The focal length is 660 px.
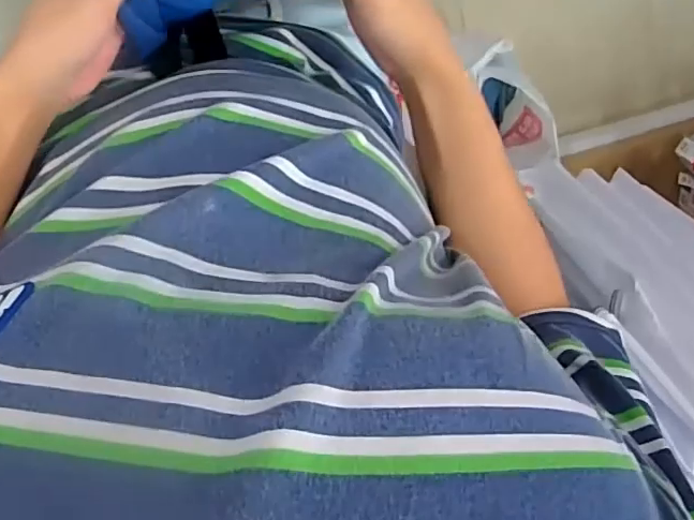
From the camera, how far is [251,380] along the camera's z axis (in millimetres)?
224

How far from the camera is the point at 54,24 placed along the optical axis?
310 millimetres

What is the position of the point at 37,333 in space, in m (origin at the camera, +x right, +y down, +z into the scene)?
(-0.108, 0.027, 0.213)

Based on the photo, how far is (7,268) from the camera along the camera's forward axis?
0.28 metres

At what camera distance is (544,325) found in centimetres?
39.7

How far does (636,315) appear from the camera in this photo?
2.687 feet

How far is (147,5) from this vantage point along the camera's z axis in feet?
1.17

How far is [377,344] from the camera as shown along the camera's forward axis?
0.24 metres

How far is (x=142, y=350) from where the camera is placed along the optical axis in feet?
0.73

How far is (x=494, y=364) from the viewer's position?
243 millimetres
